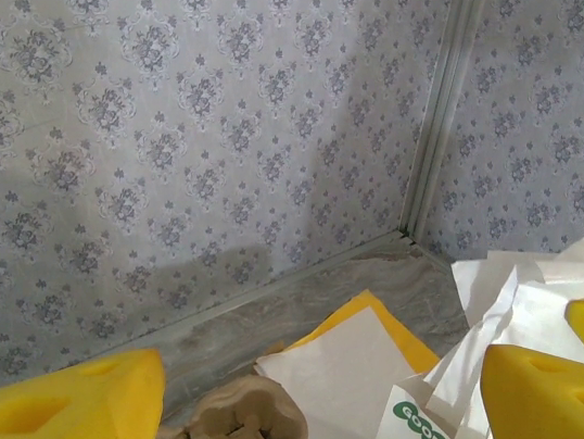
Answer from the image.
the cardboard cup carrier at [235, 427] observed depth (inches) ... 18.3
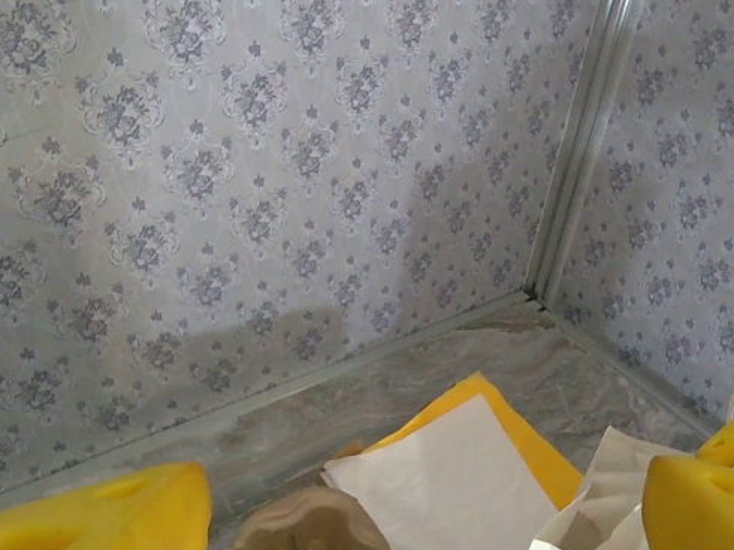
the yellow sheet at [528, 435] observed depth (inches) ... 24.3
